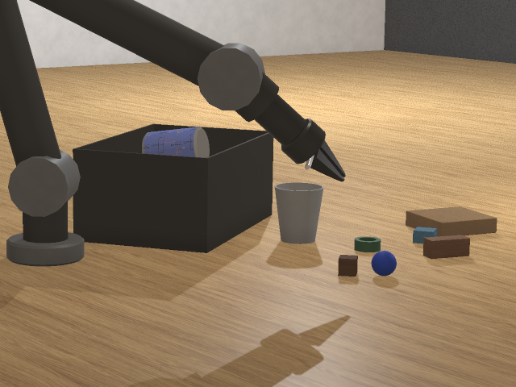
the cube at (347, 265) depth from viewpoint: 2.4 metres
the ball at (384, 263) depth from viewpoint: 2.4 metres
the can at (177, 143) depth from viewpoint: 2.6 metres
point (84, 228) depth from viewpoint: 2.6 metres
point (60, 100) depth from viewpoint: 4.8 metres
